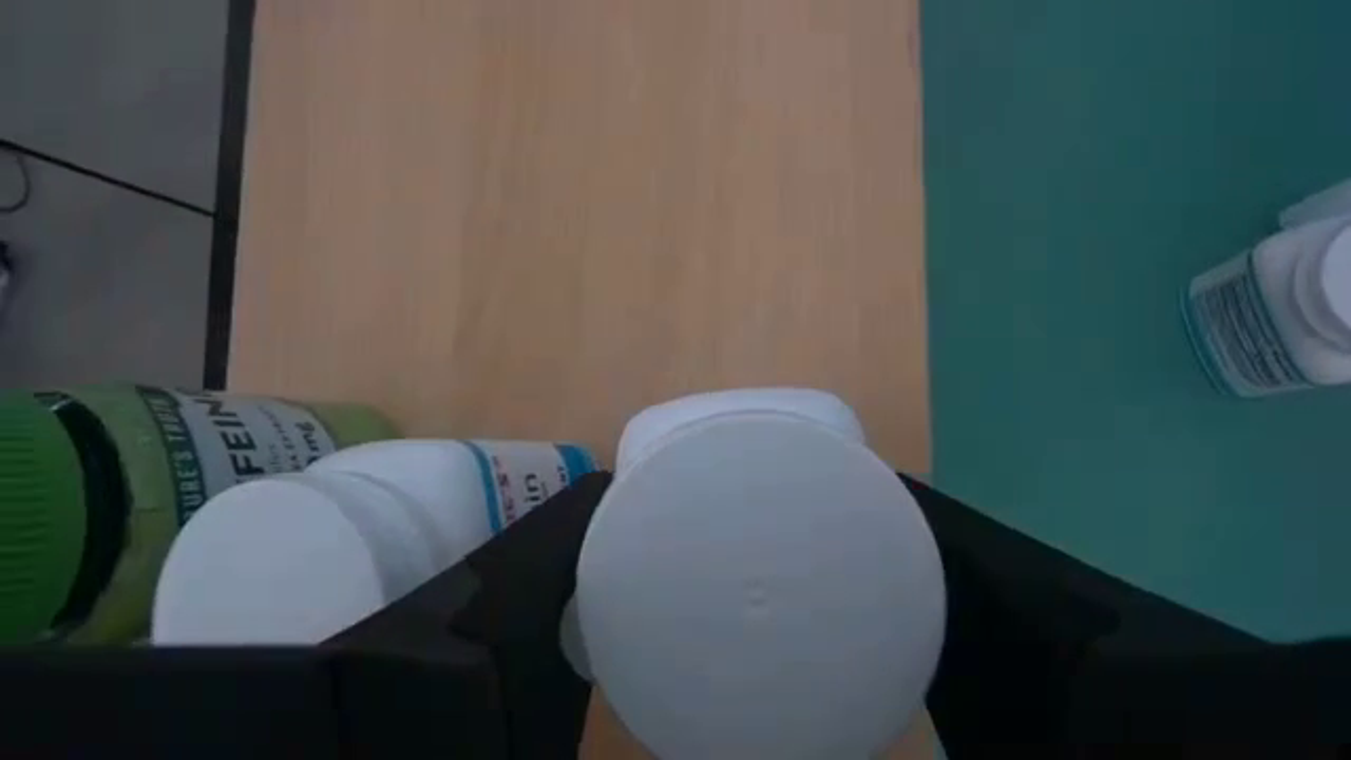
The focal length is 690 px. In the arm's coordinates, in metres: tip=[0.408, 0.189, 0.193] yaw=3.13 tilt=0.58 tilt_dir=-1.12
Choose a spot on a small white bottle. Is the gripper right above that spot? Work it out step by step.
Small white bottle: at (763, 604)
Spot straight below the gripper: (744, 505)
Gap right in the picture: about 0.009 m
Gap up in the picture: about -0.010 m
Picture right, in the arm's axes = (cos(yaw), sin(yaw)) = (cos(3.13), sin(3.13)) = (-1.000, 0.012)
Picture up, in the arm's axes = (-sin(yaw), cos(yaw)) = (-0.012, -1.000)
Move = gap right * picture right + gap up * picture up = 0.009 * (-1.000, 0.012) + (-0.010) * (-0.012, -1.000) = (-0.009, 0.010) m
New position = tip + move = (0.408, 0.189) + (-0.009, 0.010) = (0.399, 0.199) m
Length of the move = sqrt((-0.009)^2 + 0.010^2) = 0.013 m
Lined up (within 0.02 m)? 0.013 < 0.02, so yes
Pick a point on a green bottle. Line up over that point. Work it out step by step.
Green bottle: at (119, 452)
Spot straight below the gripper: (744, 505)
Gap right in the picture: about -0.096 m
Gap up in the picture: about 0.009 m
Picture right, in the arm's axes = (cos(yaw), sin(yaw)) = (cos(3.13), sin(3.13)) = (-1.000, 0.012)
Picture up, in the arm's axes = (-sin(yaw), cos(yaw)) = (-0.012, -1.000)
Move = gap right * picture right + gap up * picture up = -0.096 * (-1.000, 0.012) + 0.009 * (-0.012, -1.000) = (0.096, -0.010) m
New position = tip + move = (0.408, 0.189) + (0.096, -0.010) = (0.504, 0.179) m
Length of the move = sqrt(0.096^2 + (-0.010)^2) = 0.097 m
Already lined up (within 0.02 m)? 0.097 >= 0.02, so no
